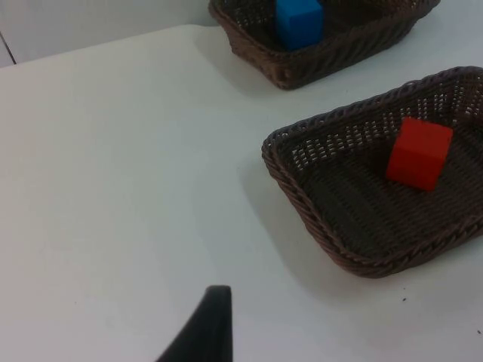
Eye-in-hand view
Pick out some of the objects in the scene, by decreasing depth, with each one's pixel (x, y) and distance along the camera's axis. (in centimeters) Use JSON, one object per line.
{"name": "blue cube", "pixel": [299, 23], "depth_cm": 63.4}
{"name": "brown wicker basket", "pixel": [356, 30], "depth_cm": 59.8}
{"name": "brown wicker basket", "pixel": [330, 167], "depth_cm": 51.9}
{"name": "red cube", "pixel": [419, 152], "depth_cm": 46.1}

